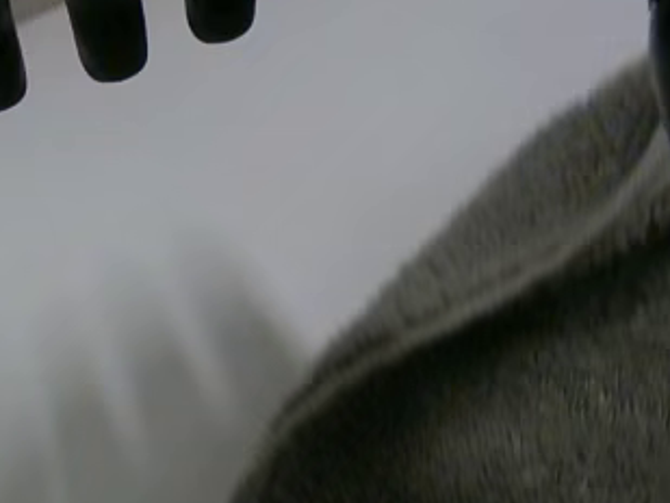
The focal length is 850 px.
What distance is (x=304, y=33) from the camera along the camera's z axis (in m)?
0.45

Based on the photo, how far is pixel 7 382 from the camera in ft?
0.91

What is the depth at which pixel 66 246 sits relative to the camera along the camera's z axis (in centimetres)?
34.2

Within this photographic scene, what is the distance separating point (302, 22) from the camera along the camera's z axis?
459mm

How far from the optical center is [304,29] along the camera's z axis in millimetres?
451

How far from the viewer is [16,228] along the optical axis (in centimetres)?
36.4

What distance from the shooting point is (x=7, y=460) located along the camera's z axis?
0.25 m

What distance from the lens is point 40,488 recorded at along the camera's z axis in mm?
234

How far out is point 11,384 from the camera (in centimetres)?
27.7
